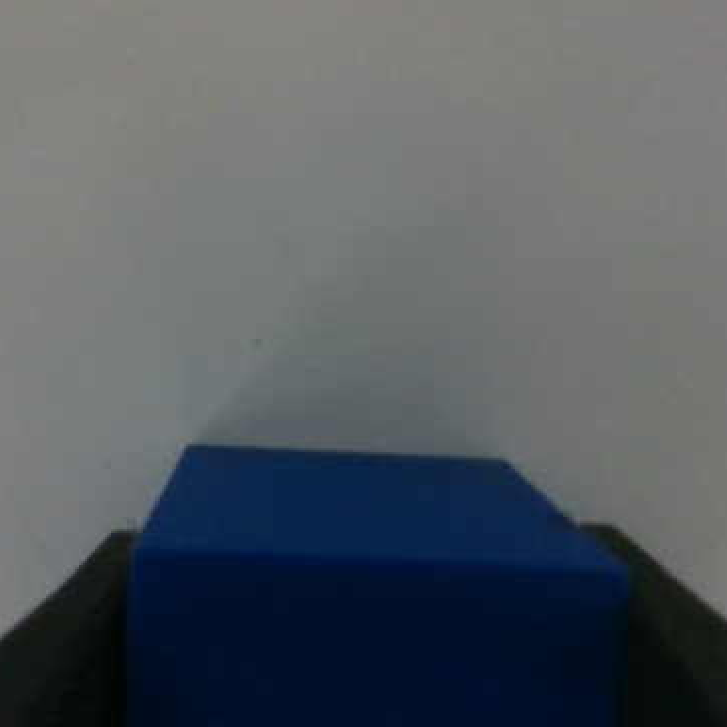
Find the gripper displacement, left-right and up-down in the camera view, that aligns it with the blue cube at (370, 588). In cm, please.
0.1 centimeters to the right; 1.6 centimeters up

